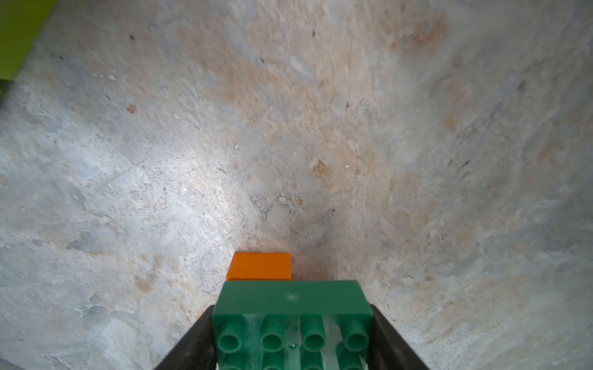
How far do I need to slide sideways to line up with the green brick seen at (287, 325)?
0.1cm to the left
